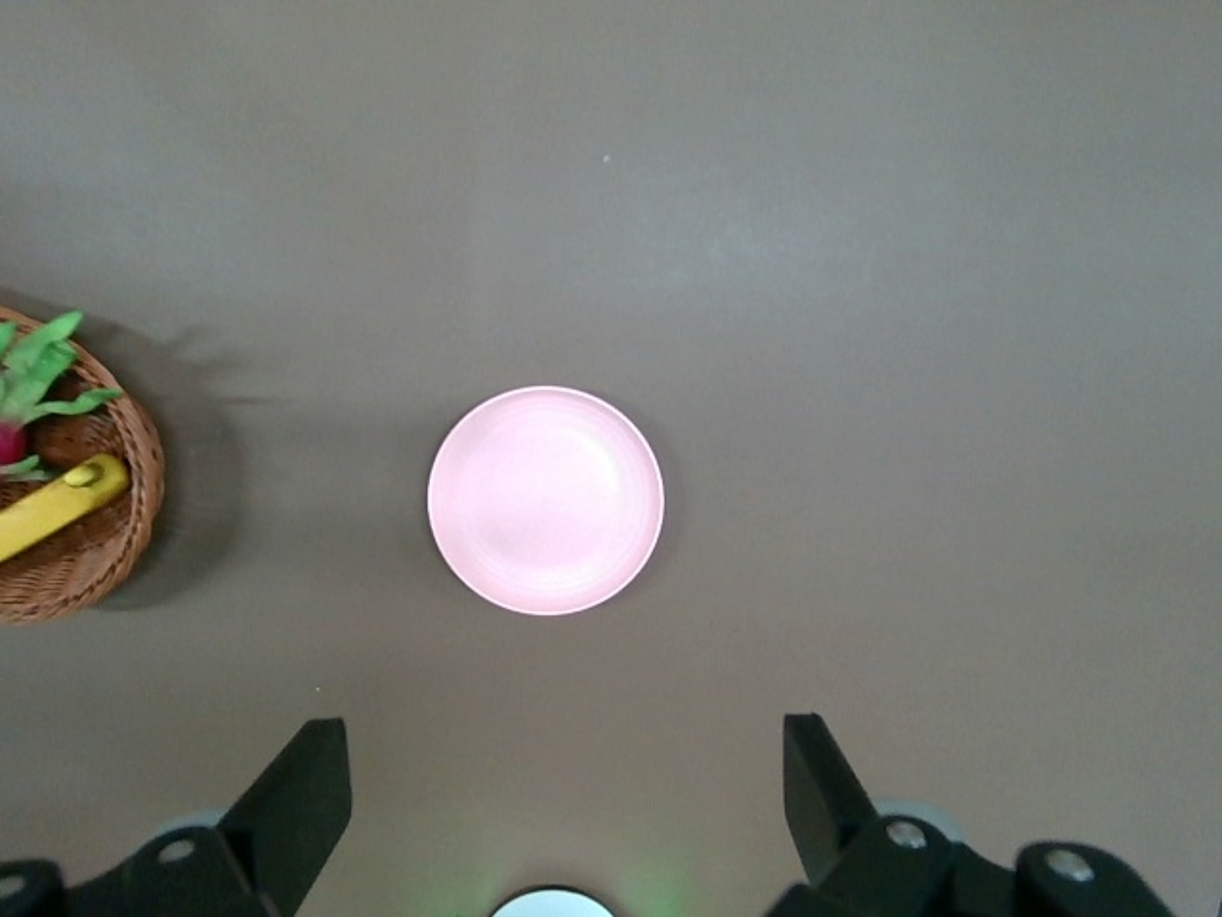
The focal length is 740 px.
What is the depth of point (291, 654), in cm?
66.0
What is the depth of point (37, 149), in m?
0.580
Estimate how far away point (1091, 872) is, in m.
0.092
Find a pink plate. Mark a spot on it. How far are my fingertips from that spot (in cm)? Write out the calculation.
Where the fingertips would meet: pixel (566, 730), depth ≈ 16.4 cm
Pink plate: pixel (548, 499), depth ≈ 63.3 cm
Forward = object depth - fingertip depth = 63.3 - 16.4 = 46.9 cm
Right of the fingertips ≈ -4.6 cm
Down from the fingertips ≈ -2.7 cm
Distance = sqrt(forward^2 + right^2 + down^2) = sqrt(46.9^2 + (-4.6)^2 + (-2.7)^2) = 47.2 cm
